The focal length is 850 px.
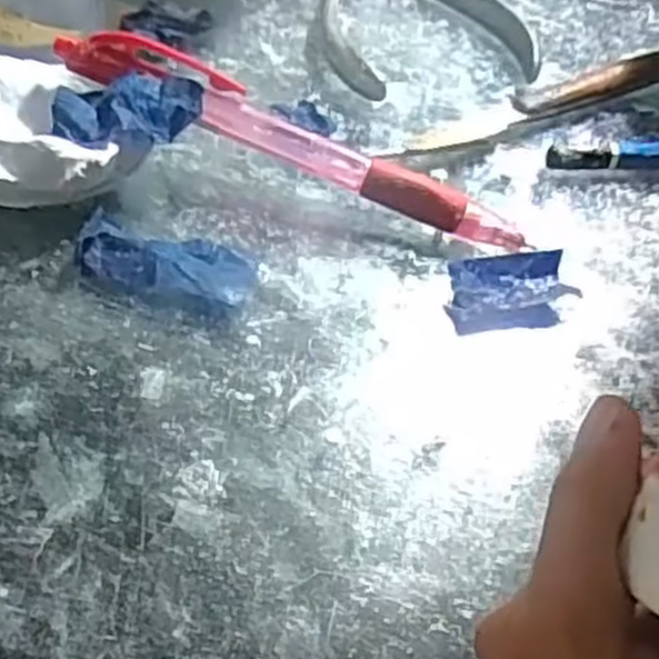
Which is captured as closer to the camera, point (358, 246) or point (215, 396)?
point (215, 396)

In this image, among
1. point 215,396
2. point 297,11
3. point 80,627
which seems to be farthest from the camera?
point 297,11

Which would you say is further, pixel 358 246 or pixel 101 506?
pixel 358 246

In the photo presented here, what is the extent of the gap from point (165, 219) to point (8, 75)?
0.060 metres

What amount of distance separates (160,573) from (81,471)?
31 millimetres

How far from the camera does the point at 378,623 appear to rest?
17.2 centimetres

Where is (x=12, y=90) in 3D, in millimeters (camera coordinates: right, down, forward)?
(-89, -65, 244)

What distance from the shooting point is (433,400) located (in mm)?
208

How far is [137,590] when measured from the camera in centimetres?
16.4

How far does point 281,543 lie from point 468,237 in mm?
107

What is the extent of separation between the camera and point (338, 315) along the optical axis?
22.3 cm

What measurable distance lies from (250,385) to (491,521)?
64 mm

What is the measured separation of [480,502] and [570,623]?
7.9 centimetres

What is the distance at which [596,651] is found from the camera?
0.111 meters

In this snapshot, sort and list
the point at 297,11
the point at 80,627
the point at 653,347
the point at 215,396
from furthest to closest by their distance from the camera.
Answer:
the point at 297,11 > the point at 653,347 > the point at 215,396 > the point at 80,627

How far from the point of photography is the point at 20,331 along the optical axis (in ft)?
0.671

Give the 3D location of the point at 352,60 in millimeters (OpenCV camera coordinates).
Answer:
(6, -80, 281)

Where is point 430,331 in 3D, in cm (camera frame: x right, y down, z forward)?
(2.5, 0.2, 22.2)

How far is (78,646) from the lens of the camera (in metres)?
0.154

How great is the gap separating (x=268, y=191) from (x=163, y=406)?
81 mm

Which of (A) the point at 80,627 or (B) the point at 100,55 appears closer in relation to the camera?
(A) the point at 80,627

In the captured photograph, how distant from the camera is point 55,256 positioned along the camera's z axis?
0.222 metres

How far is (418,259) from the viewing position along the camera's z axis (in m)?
0.239
